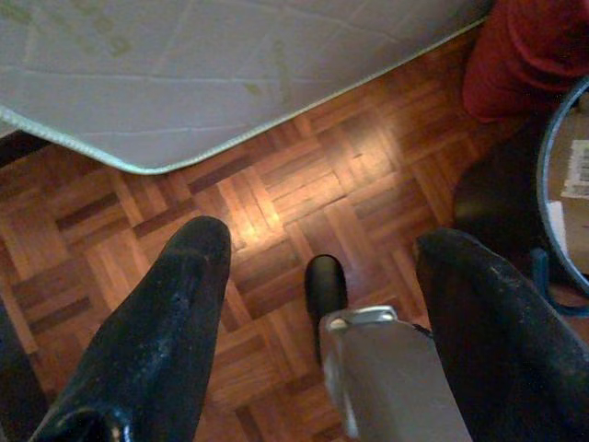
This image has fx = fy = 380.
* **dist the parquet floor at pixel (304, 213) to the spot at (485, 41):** 0.386 metres
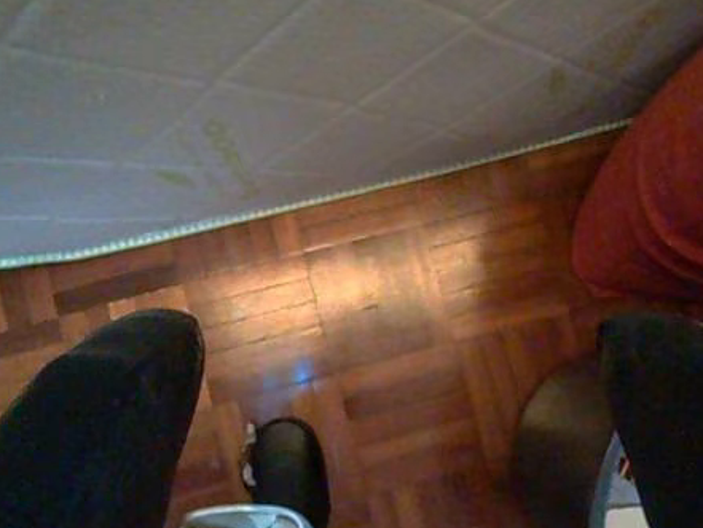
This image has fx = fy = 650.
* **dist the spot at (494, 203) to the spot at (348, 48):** 0.357 metres
